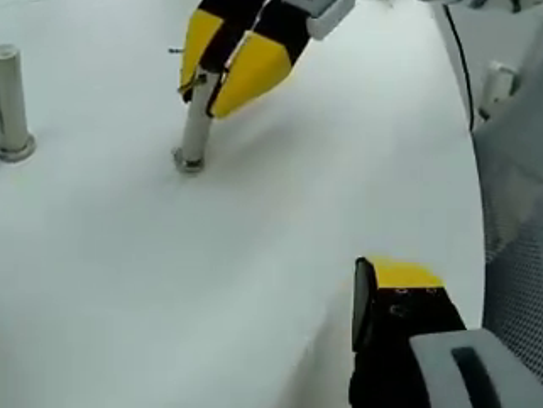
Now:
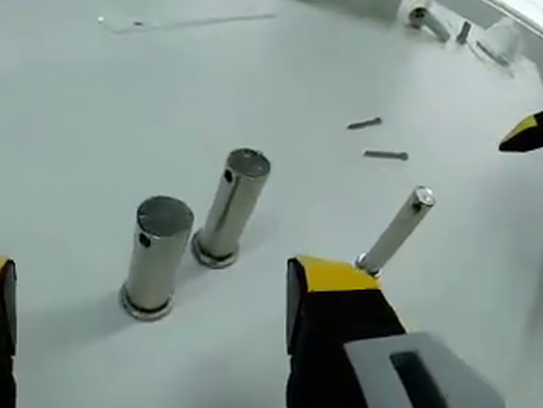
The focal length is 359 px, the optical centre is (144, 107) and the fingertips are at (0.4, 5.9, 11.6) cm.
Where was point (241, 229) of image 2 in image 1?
[24, 117]
